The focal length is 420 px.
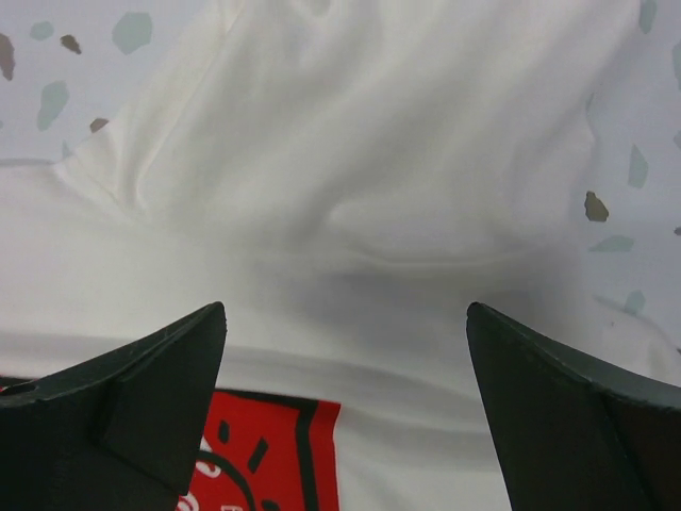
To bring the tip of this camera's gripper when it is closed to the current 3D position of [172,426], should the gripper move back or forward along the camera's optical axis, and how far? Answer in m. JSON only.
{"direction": "back", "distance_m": 0.045}

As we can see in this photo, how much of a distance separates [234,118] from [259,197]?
0.109 feet

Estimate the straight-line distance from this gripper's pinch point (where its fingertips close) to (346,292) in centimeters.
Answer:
3.1

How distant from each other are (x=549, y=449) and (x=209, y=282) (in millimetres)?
151

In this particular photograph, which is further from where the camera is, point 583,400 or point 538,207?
point 538,207

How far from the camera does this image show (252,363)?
0.196 m

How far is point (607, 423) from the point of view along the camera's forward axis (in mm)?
69

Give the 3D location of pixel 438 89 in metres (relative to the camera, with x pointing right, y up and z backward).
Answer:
(0.034, 0.064, -0.156)

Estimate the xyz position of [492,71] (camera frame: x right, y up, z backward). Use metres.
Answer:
(0.052, 0.069, -0.151)

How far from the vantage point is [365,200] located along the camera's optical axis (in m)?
0.170

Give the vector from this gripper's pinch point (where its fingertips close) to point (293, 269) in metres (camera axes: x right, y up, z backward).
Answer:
(-0.023, 0.015, -0.033)

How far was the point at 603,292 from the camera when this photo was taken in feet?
0.528

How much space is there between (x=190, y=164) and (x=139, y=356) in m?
0.108

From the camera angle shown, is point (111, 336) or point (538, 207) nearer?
point (538, 207)

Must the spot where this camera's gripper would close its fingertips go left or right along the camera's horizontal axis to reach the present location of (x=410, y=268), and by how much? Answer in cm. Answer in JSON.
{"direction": "right", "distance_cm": 2.6}

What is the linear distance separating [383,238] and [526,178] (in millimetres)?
59

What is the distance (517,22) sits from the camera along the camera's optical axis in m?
0.146

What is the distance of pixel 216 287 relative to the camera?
190 millimetres

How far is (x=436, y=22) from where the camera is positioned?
15.1 cm

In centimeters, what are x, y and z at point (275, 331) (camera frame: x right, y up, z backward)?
(-3.4, -3.1, -19.0)

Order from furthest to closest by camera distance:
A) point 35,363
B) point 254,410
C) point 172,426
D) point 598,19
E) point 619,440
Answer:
point 35,363, point 254,410, point 598,19, point 172,426, point 619,440

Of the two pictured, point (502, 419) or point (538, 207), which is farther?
point (538, 207)

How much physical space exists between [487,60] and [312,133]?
7.1 cm

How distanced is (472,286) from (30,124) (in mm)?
210

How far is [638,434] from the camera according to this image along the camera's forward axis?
6.1 cm

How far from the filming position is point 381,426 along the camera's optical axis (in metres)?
0.192

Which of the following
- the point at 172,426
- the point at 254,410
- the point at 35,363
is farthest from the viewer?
the point at 35,363
